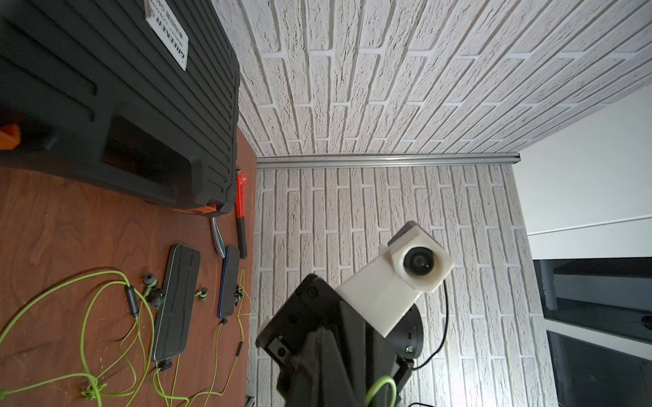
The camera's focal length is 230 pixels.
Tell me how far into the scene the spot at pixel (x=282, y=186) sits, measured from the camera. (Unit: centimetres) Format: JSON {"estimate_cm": 85.1}
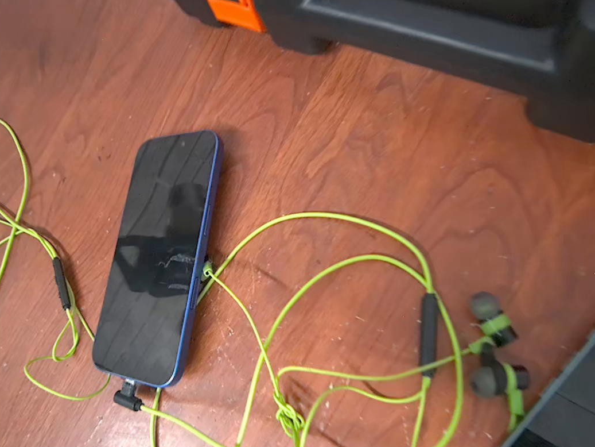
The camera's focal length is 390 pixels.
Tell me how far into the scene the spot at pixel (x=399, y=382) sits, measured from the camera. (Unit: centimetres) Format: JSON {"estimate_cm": 18.9}
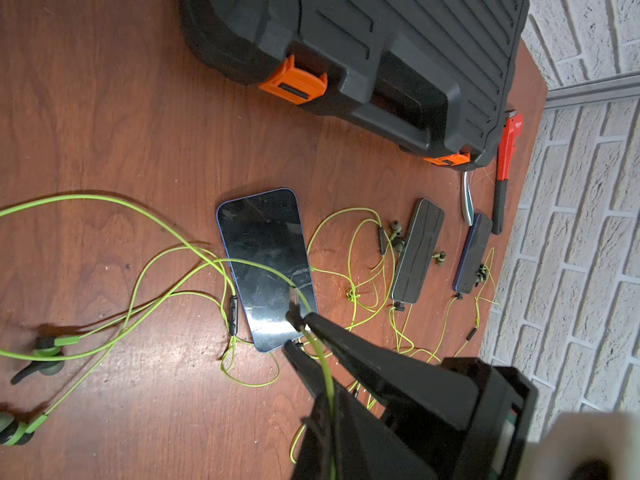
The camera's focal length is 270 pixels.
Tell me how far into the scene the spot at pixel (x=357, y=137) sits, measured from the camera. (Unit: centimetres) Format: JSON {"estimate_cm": 30.4}
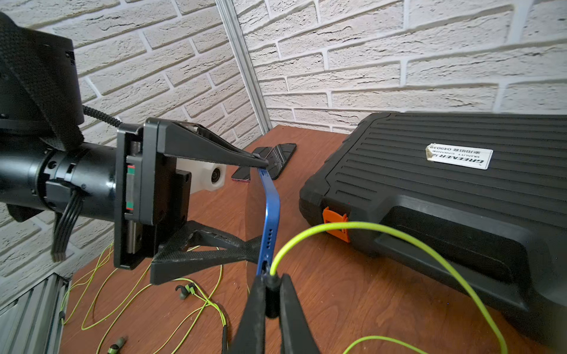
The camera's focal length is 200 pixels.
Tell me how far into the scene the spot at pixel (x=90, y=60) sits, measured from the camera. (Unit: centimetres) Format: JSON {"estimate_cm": 45.6}
